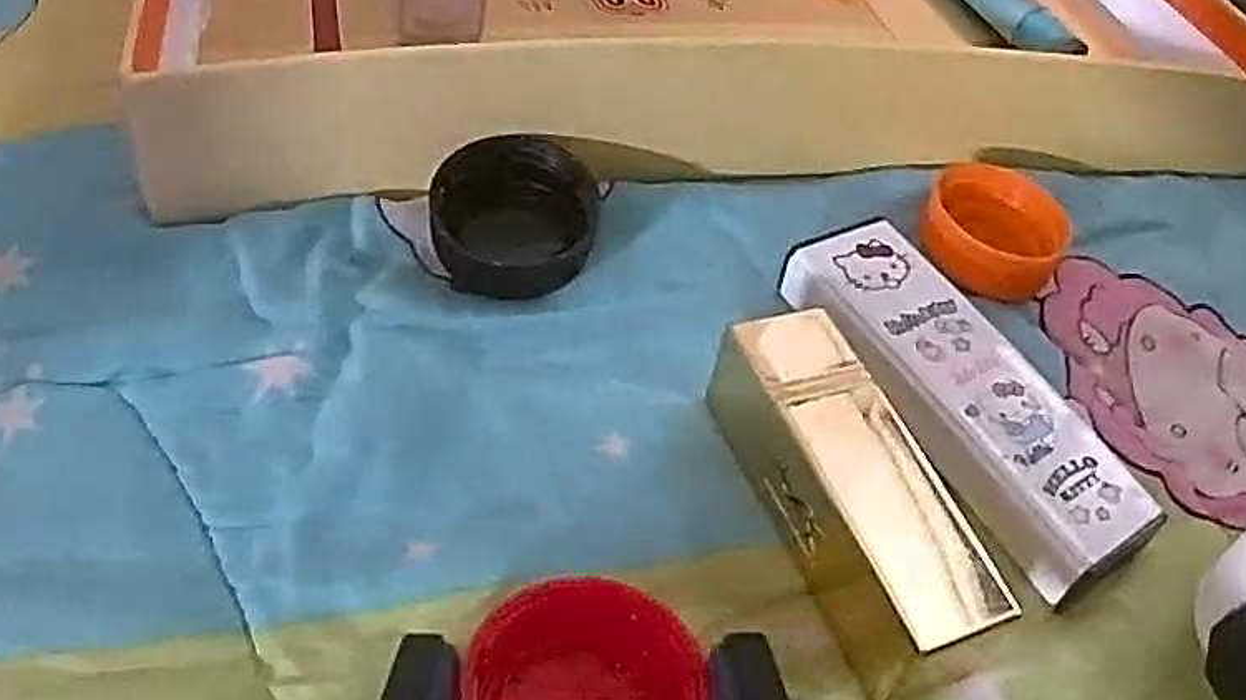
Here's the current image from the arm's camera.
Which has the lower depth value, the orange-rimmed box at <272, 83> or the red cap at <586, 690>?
The red cap
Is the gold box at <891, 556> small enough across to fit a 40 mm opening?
Yes
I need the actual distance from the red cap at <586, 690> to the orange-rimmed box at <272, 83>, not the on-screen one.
~111 mm
